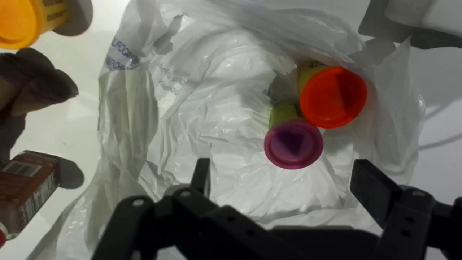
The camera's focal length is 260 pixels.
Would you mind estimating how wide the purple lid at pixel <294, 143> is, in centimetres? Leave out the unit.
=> 5.0
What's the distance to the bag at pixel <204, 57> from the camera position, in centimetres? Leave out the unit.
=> 23.8
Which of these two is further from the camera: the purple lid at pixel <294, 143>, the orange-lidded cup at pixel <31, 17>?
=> purple lid
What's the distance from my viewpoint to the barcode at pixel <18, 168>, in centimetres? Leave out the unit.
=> 27.3
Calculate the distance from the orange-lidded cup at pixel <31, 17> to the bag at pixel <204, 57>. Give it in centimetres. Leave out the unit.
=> 12.6
